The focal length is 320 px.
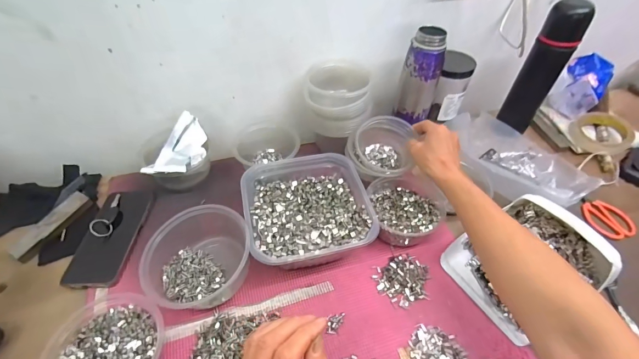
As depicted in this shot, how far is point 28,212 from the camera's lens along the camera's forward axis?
1.710 ft

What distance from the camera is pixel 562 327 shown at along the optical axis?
290mm

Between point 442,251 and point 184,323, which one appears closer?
point 184,323

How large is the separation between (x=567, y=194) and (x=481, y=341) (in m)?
0.249

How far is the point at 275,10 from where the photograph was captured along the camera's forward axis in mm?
515

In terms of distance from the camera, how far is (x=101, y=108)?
1.735ft

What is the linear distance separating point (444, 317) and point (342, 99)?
0.355m

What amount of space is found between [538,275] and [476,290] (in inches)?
5.60

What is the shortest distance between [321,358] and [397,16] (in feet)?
1.792

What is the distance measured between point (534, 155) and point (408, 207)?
30.5 cm

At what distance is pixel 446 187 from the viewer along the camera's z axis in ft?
1.416

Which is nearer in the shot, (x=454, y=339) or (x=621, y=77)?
(x=454, y=339)

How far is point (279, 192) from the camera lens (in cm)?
50.2

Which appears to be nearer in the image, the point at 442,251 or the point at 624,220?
the point at 442,251

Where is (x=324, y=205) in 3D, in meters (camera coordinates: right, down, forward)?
(0.007, 0.040, 0.500)

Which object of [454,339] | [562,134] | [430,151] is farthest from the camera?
[562,134]

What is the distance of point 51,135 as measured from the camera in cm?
52.7

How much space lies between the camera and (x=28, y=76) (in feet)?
1.536

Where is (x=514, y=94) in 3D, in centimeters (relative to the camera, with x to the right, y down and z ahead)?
(38.7, -16.9, 64.1)

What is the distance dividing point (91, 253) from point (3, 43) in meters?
0.309

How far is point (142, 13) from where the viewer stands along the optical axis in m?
0.453

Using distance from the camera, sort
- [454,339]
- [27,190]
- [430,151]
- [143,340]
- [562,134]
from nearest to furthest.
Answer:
[143,340] → [454,339] → [430,151] → [27,190] → [562,134]

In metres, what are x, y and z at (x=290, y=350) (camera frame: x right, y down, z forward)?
(-0.022, 0.133, 0.250)
